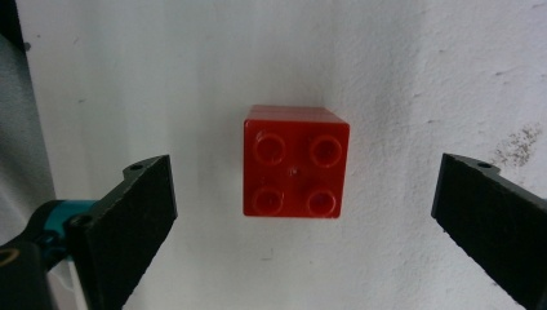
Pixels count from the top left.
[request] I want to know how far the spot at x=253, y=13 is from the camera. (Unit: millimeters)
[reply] approx. 114 mm
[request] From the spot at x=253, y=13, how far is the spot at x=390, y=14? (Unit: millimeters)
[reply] approx. 57 mm
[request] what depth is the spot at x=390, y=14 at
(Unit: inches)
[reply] approx. 4.6 in
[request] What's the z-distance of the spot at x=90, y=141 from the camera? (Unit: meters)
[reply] approx. 0.125 m
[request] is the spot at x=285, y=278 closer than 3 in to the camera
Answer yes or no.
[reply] no
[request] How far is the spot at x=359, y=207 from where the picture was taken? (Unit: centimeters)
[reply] approx. 14.1 cm
